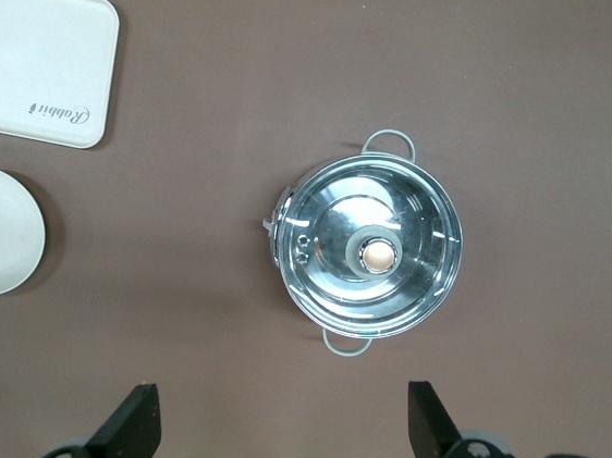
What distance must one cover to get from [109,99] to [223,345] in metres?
0.423

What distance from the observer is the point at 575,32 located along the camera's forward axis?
0.657 m

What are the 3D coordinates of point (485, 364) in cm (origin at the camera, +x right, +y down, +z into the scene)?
(30.7, 23.3, 71.0)

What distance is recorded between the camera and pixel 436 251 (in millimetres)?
579

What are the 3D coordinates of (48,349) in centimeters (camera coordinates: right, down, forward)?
(-41.7, 19.6, 67.8)

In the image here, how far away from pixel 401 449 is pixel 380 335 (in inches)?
11.68

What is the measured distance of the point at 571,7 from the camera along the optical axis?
65.3cm

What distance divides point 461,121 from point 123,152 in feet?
1.735

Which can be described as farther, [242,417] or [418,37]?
[242,417]

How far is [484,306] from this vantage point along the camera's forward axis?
0.699 meters

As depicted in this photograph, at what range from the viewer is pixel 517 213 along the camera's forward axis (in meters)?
0.684

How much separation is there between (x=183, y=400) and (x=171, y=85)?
0.507 metres

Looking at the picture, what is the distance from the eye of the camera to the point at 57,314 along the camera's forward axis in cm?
67.3

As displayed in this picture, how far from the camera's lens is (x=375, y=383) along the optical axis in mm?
706

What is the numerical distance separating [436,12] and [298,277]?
45.8 cm

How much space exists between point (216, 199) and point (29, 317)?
1.162 feet

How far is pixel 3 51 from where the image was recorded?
625mm

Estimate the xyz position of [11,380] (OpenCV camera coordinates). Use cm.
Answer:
(-47.9, 24.6, 68.1)

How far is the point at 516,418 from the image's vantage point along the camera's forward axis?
28.42 inches

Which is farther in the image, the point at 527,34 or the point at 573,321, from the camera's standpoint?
the point at 573,321

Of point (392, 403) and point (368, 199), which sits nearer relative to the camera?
point (368, 199)
